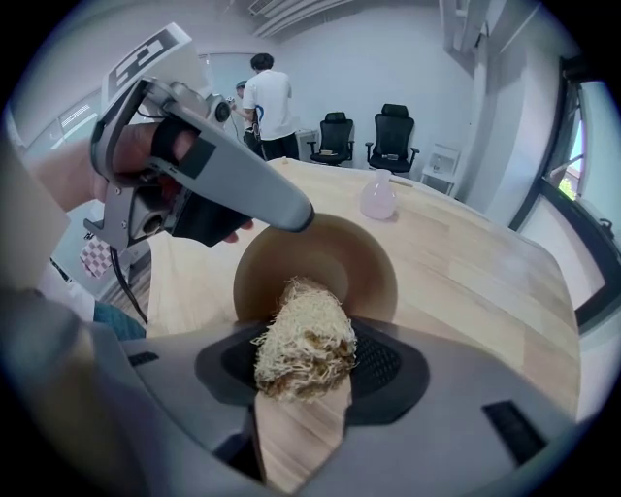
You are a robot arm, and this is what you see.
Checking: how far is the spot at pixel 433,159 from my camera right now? 1386 mm
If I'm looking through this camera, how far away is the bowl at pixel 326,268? 120 mm
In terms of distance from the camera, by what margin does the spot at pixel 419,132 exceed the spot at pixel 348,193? 967 mm
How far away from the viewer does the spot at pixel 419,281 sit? 179 mm
